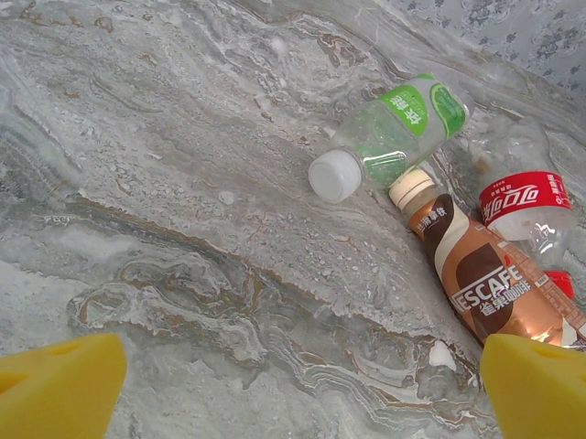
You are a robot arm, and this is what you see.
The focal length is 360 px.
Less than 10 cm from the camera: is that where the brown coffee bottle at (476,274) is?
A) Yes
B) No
B

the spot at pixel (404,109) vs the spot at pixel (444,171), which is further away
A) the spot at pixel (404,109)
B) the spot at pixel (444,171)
B

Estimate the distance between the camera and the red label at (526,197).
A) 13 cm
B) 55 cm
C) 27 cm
C

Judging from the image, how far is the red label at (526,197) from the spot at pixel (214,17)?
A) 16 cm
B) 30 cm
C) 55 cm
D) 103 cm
B

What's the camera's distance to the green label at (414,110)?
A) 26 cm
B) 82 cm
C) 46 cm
A

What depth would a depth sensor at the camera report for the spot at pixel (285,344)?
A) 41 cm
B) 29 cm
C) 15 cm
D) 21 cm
D

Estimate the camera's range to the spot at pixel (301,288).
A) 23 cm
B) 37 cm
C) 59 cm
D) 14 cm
A

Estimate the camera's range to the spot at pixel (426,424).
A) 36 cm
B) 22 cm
B

